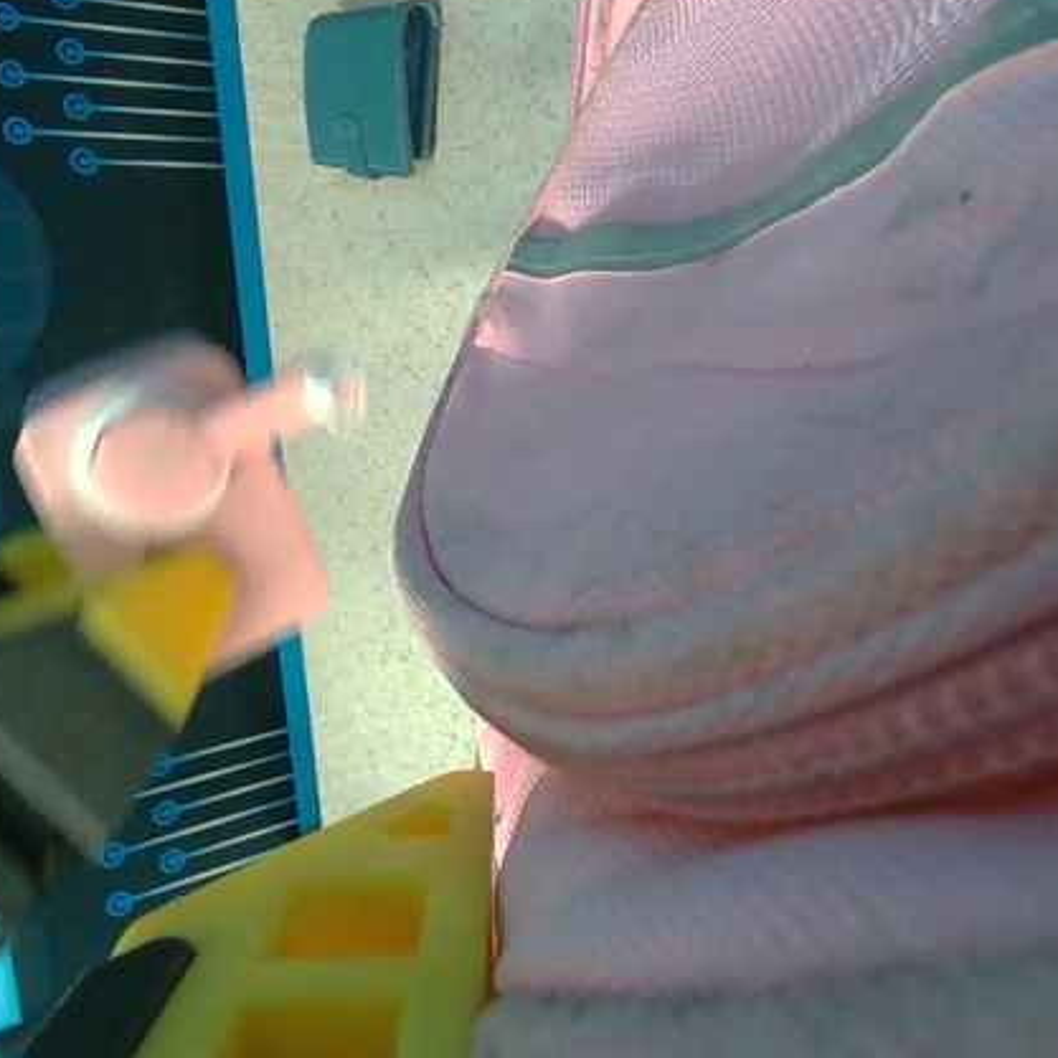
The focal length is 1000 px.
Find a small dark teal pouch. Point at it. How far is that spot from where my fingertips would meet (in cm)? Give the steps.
Where the fingertips would meet: pixel (548, 828), depth ≈ 9.3 cm
Small dark teal pouch: pixel (371, 87), depth ≈ 47.0 cm
Forward = object depth − fingertip depth = 47.0 − 9.3 = 37.7 cm
Right of the fingertips ≈ -7.8 cm
Down from the fingertips ≈ -21.1 cm
Straight-line distance = √(forward² + right² + down²) = √(37.7² + (-7.8)² + (-21.1)²) = 43.9 cm
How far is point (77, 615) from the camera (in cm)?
22.5
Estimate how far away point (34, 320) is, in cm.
66.9
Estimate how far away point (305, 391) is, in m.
0.229
